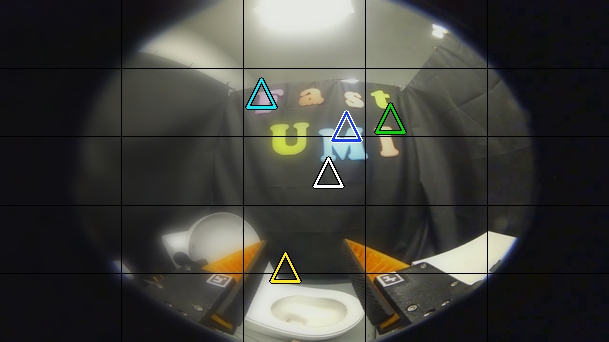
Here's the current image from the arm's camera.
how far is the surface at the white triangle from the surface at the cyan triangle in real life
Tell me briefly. Somewhere around 1198 mm.
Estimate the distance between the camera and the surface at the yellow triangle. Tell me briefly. Looks like 992 mm.
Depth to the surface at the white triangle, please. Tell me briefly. 1066 mm or so.
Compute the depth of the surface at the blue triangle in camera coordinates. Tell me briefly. Approximately 1148 mm.
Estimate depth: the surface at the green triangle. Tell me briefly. 1126 mm or so.
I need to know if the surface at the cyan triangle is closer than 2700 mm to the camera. Yes
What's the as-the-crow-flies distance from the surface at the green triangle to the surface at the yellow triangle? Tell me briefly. Around 1648 mm.
